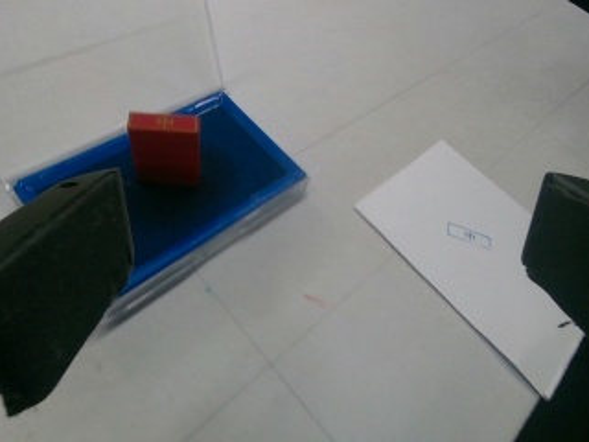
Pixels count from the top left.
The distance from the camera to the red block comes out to 8 inches.
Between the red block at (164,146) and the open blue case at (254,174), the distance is 2 inches.
